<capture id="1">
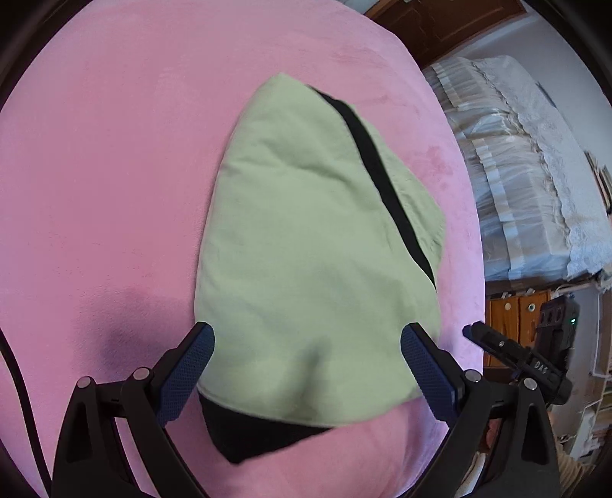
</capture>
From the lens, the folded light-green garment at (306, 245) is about 18.1 cm away.
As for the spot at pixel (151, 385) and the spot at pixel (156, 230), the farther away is the spot at pixel (156, 230).
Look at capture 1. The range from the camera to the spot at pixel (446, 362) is 7.3 cm.
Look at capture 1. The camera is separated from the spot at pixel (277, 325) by 16.2 cm.
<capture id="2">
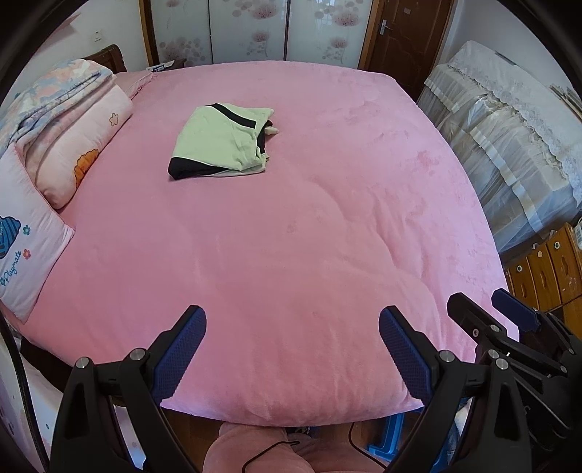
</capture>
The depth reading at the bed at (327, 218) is 48.4 cm.
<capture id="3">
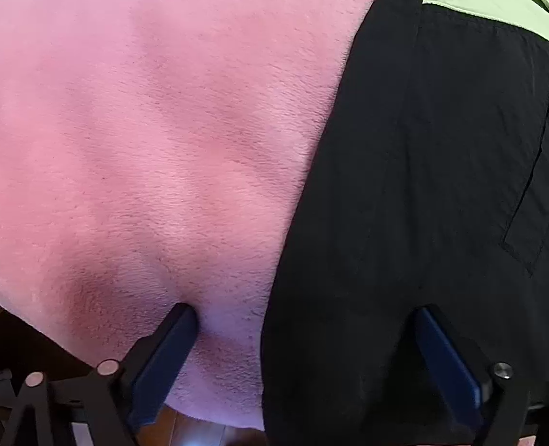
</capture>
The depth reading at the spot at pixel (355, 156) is 11.7 cm.
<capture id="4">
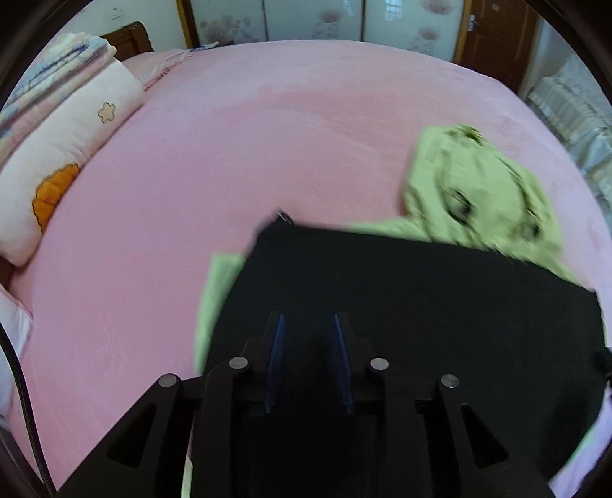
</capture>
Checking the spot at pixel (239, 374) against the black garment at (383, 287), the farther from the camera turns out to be the black garment at (383, 287).
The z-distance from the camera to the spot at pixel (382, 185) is 22.7 cm.
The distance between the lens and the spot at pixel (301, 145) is 26.4 cm.
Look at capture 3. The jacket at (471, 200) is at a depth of 11.0 cm.
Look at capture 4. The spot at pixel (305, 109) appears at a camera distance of 31.3 cm.
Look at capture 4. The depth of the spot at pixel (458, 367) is 13.4 cm.
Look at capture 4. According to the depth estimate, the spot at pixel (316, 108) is 31.3 cm from the camera.
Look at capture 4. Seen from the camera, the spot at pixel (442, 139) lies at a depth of 22.4 cm.
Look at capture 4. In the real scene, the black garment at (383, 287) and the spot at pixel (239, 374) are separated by 12.9 cm, point to point.
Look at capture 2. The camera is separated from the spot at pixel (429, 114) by 131.2 cm.
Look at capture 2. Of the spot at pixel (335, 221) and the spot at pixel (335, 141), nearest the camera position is the spot at pixel (335, 221).
